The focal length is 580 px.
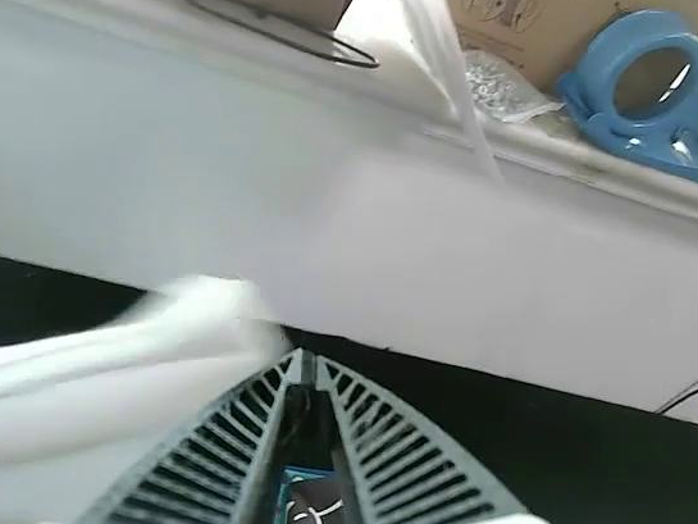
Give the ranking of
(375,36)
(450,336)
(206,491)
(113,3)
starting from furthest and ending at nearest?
(450,336) > (375,36) > (113,3) > (206,491)

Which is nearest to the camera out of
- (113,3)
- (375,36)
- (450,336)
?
(113,3)

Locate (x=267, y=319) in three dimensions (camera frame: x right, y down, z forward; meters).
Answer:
(-0.076, 0.054, 0.539)

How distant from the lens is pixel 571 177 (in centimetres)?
44.1

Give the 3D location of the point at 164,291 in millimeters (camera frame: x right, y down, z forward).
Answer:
(-164, 26, 515)

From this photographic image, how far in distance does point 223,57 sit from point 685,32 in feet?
1.05

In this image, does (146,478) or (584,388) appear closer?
(146,478)

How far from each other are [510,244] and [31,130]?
373 mm

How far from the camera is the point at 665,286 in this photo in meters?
0.51

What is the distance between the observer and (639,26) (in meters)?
0.42

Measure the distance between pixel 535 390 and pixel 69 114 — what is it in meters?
0.48

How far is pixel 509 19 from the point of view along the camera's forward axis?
0.45m

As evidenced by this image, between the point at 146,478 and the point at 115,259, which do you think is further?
the point at 115,259

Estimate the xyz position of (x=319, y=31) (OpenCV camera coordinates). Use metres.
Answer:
(-0.019, -0.146, 0.373)

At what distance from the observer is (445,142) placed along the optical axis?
42.3 cm

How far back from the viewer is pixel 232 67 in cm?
37.1

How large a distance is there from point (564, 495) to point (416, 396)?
14.8 cm

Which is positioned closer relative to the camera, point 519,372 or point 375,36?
point 375,36

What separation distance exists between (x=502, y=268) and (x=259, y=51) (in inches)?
10.56

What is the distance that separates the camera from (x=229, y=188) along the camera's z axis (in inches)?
17.57

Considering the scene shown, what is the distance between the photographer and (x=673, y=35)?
1.357 feet

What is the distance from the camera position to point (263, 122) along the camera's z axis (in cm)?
41.0

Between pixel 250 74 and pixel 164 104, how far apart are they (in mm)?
69
